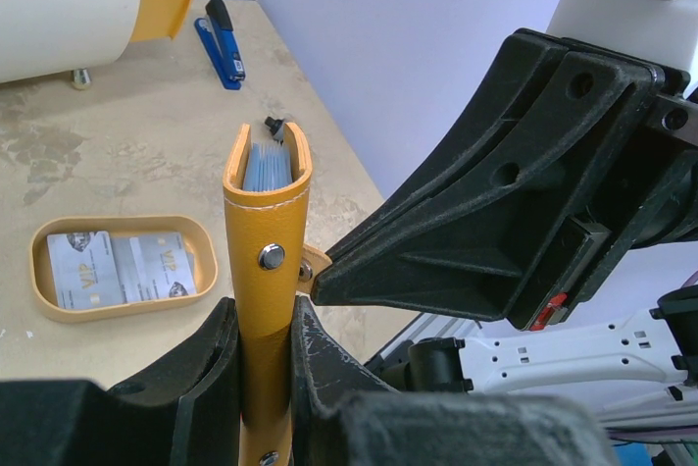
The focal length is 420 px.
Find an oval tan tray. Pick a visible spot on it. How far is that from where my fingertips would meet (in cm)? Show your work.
Where the fingertips would meet: at (269, 306), depth ≈ 14.8 cm
Oval tan tray: at (142, 225), depth ≈ 48.8 cm
Ahead = object depth − fingertip depth = 48.8 − 14.8 = 34.0 cm
Right of the fingertips ≈ -16.5 cm
Down from the fingertips ≈ -3.6 cm
Straight-line distance = √(ahead² + right² + down²) = √(34.0² + (-16.5)² + (-3.6)²) = 38.0 cm
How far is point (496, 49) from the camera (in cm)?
63.7
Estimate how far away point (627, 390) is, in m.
0.62
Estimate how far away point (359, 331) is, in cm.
63.3
